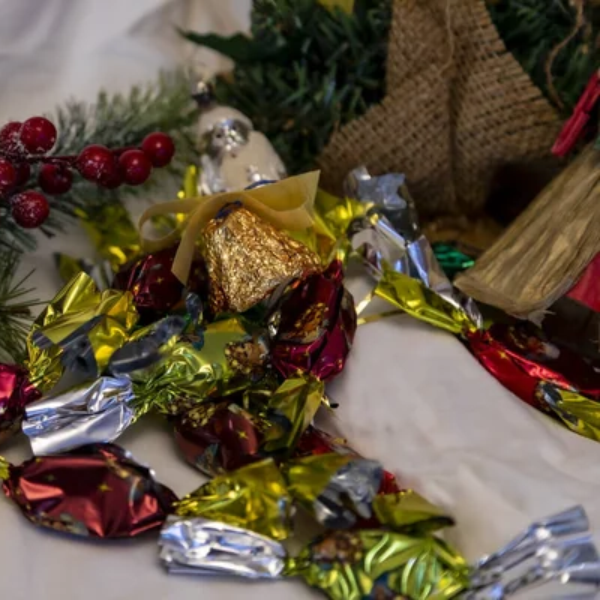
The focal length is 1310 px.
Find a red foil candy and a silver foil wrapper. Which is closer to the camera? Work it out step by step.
Red foil candy: at (90, 492), depth ≈ 30.9 cm
Silver foil wrapper: at (399, 237), depth ≈ 38.0 cm
Compare the depths: 30.9 < 38.0
Answer: red foil candy
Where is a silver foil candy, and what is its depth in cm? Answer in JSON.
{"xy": [218, 549], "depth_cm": 30.1}
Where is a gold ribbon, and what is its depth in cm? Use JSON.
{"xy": [255, 200], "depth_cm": 35.7}
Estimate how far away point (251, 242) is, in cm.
34.5
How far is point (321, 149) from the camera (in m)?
0.426
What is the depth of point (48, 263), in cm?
41.3
